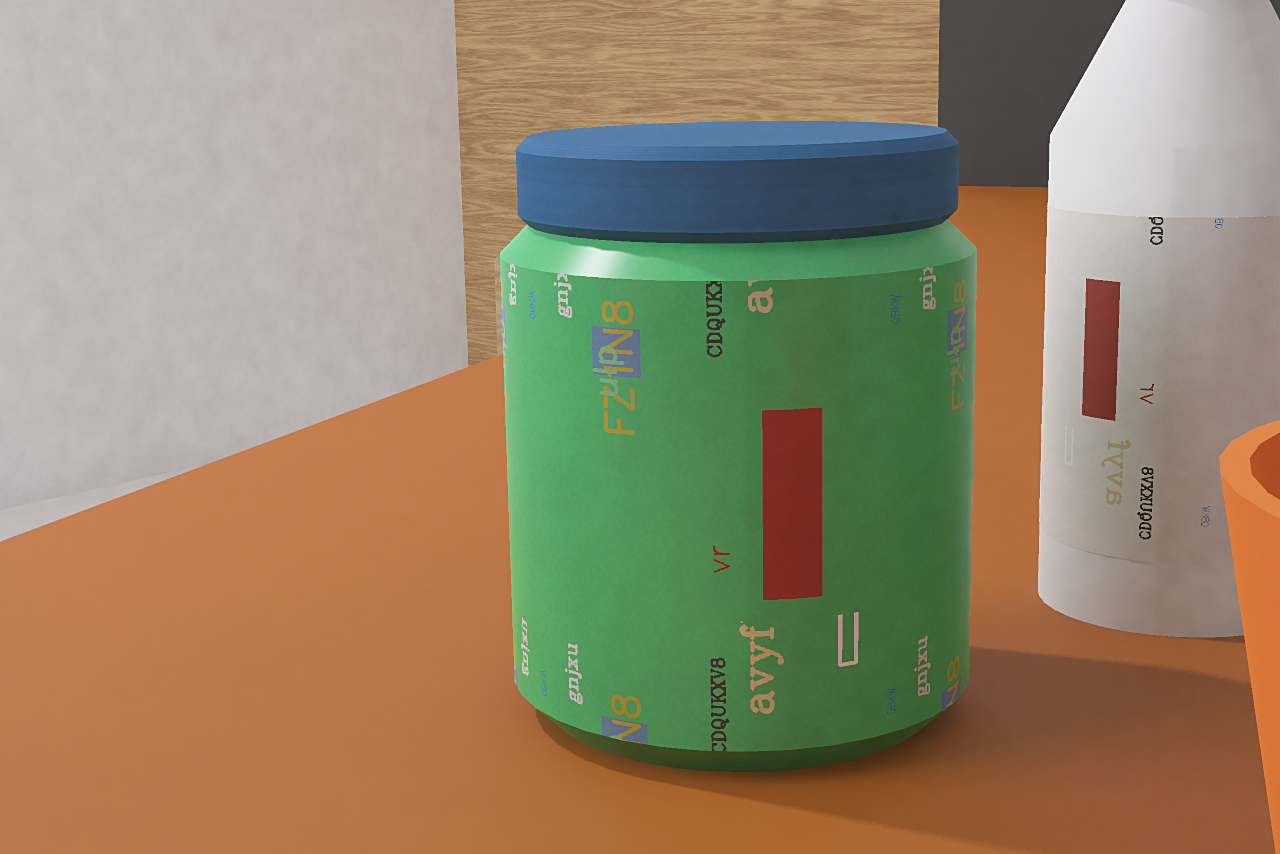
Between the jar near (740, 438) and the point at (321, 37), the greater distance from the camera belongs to the point at (321, 37).
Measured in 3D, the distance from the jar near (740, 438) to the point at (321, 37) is 401 centimetres.
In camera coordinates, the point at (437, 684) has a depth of 35 centimetres.
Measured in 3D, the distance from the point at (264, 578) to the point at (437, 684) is 9 centimetres.
